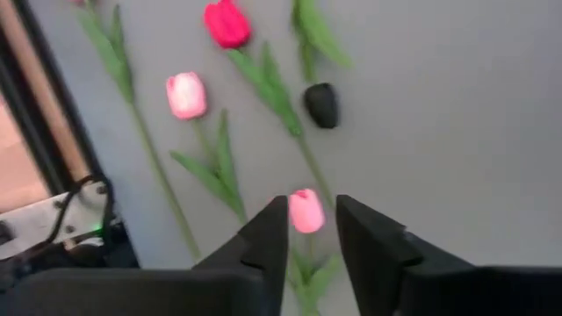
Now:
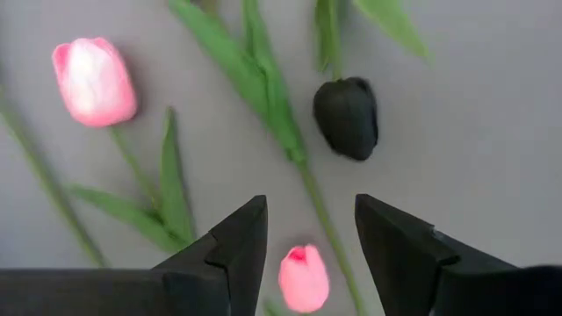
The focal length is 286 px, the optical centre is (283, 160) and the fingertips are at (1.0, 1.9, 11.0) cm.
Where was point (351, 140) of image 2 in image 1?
[324, 115]
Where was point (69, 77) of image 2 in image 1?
[175, 92]
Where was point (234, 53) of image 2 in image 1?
[258, 76]
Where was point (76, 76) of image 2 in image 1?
[179, 92]
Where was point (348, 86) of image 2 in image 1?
[318, 86]
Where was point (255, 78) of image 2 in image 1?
[270, 89]
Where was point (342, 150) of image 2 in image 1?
[322, 123]
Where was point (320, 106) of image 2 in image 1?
[305, 99]
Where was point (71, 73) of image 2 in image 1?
[177, 90]
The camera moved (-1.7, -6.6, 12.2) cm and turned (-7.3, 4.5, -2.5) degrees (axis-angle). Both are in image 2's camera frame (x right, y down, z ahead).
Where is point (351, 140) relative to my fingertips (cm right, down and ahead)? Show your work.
In image 1: (324, 115)
Lens distortion: small
Corrected for the turn = (324, 115) rotated by (7.3, -4.5, 2.5) degrees = (305, 79)
Parallax in y = 79 - 140 = -61 px
Pixels from centre = 79 - 160 = -81 px
Depth = (focal length * move down - pixels from centre * move ahead) / parallax = (286 * (-6.6) - (-81) * 12.2) / (-61) = (-1887.6 - (-988.2)) / (-61) = -899.4 / (-61) = 14.7 cm
Right of the camera = (x - centre x) * depth / focal length = (351 - 283) * 14.7 / 286 = 3.5 cm
Down from the camera = (y - centre y) * depth / focal length = (140 - 160) * 14.7 / 286 = -1.0 cm
Offset = (right, down, depth) - fingertips = (3.5, -1.0, 14.7) - (1.0, 1.9, 11.0) = (2.5, -2.9, 3.7) cm
Would the fingertips close on that exact spot? no
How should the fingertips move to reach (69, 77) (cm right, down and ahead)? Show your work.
In image 1: (175, 92)
Lens distortion: small
Corrected for the turn = (175, 92) rotated by (7.3, -4.5, 2.5) degrees = (147, 43)
Parallax in x = 147 - 69 = 78 px
Pixels from centre = 147 - 283 = -136 px
Depth = (focal length * move right - pixels from centre * move ahead) / parallax = (286 * (-1.7) - (-136) * 12.2) / 78 = (-486.2 - (-1659.2)) / 78 = 1173 / 78 = 15.0 cm
Right of the camera ~ -11.4 cm
Down from the camera ~ -4.4 cm
Offset = (right, down, depth) - fingertips = (-11.4, -4.4, 15.0) - (1.0, 1.9, 11.0) = (-12.4, -6.3, 4.0) cm
Would the fingertips close on that exact spot? no
